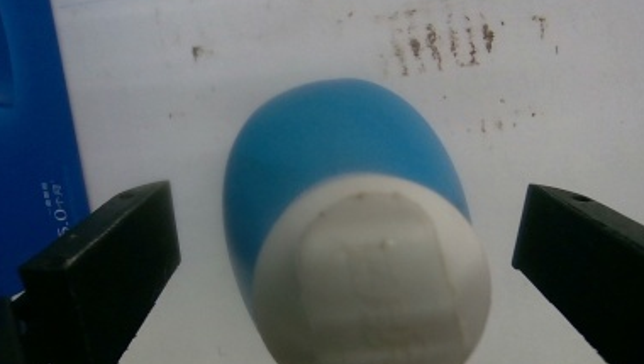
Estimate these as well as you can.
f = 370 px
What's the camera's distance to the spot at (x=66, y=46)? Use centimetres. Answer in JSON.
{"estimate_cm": 22.2}
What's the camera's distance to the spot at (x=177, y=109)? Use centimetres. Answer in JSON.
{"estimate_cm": 22.9}
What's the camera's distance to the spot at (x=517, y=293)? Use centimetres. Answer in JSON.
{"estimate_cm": 24.8}
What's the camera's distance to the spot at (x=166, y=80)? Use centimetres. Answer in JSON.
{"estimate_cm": 22.7}
